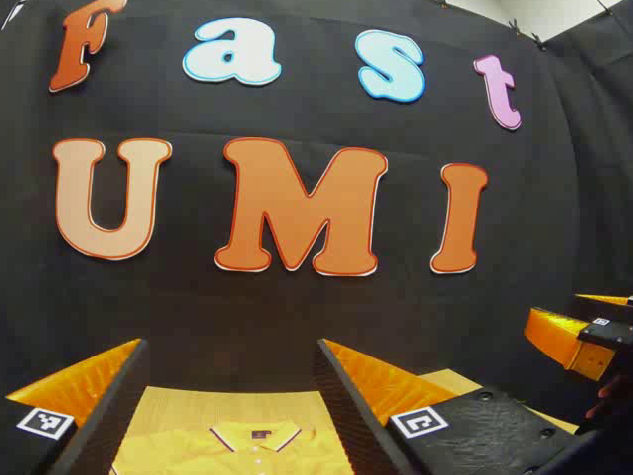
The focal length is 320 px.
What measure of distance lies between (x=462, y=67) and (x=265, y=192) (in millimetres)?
831

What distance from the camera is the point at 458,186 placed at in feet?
2.752

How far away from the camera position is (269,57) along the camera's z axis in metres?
0.677

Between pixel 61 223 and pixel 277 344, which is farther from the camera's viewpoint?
pixel 277 344

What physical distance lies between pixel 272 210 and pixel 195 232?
180 mm

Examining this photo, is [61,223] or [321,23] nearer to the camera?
[61,223]

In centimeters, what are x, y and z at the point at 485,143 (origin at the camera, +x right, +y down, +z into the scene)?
(56.0, -30.5, 87.7)

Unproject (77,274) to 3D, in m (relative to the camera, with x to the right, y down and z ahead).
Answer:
(-0.556, 0.118, 0.596)

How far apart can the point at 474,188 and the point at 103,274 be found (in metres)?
1.031

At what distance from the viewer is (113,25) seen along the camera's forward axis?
540mm

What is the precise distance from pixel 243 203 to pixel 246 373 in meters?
0.502

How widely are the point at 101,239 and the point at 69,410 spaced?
2.222ft

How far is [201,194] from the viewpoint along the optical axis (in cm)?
66.0

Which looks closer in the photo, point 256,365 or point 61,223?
point 61,223

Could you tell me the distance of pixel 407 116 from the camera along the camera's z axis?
0.783m

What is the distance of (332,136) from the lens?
28.63 inches

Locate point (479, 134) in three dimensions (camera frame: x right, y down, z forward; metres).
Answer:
(0.538, -0.334, 0.868)

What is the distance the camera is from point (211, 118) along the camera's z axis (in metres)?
0.648

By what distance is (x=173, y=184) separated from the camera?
25.20 inches

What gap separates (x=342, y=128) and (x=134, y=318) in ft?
2.387

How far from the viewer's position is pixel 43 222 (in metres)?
0.553
